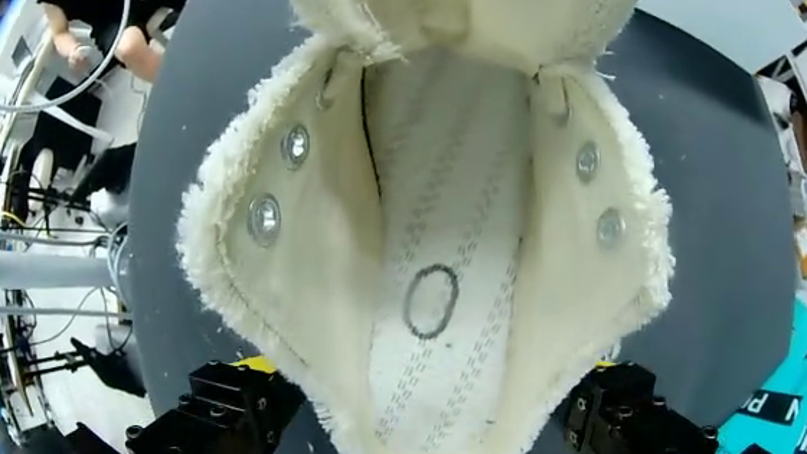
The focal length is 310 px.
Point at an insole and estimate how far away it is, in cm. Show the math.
Position in the image: (447, 116)
Opposite edges: (385, 252), (517, 250)
Span in pixels = sqrt((517 - 385)**2 + (252 - 250)**2) = 132 px
Real span ~ 6.0 cm
Distance from the camera = focal length * real span / span in pixels = 310 * 6.0 / 132 = 14.1 cm
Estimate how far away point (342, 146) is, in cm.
9.4
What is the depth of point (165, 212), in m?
0.14
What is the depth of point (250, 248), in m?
0.05
